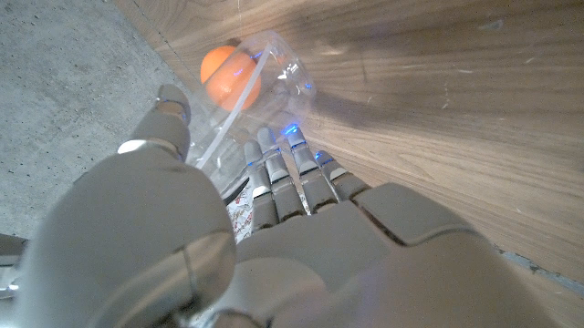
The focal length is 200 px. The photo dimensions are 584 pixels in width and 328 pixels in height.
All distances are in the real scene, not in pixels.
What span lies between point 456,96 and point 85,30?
34.36 inches

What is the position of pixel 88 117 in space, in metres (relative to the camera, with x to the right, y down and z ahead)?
(-0.610, -0.146, 0.628)

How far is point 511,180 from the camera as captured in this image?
0.145 metres

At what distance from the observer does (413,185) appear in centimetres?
22.8

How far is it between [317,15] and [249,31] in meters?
0.106

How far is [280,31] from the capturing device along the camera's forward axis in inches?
7.76

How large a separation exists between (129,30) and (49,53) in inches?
7.93

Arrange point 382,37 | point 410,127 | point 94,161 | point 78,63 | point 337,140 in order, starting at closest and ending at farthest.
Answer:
point 382,37, point 410,127, point 337,140, point 78,63, point 94,161

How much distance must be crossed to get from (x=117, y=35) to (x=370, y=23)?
0.801 metres

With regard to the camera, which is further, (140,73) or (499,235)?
(140,73)

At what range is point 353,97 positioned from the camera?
0.194 meters

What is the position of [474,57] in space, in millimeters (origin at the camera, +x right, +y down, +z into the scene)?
(100, -54, 109)

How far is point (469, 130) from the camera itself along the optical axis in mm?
139

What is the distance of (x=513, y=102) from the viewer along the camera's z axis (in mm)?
111

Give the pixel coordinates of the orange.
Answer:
(228, 76)

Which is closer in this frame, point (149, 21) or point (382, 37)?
point (382, 37)

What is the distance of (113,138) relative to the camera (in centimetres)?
67.9

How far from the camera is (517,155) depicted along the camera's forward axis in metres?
0.130

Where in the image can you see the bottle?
(277,77)
